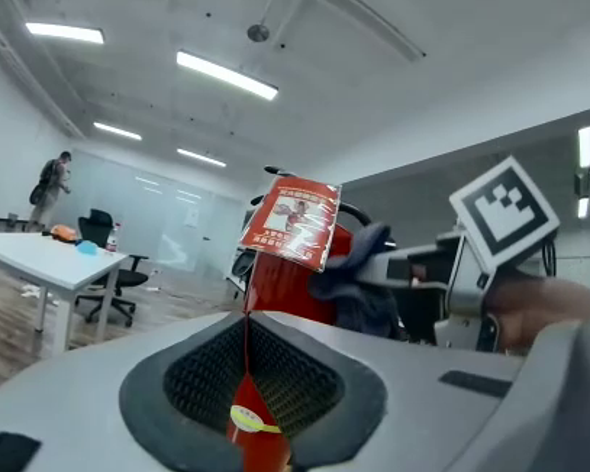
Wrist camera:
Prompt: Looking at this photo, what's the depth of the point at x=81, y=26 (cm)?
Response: 99.1 cm

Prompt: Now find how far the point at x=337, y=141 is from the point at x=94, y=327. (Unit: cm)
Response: 385.4 cm

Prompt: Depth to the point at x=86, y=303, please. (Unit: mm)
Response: 1664 mm

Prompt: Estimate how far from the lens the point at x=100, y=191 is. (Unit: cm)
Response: 414.5 cm

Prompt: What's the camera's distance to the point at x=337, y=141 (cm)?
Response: 326.9 cm

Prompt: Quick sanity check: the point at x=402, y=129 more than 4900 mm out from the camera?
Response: No

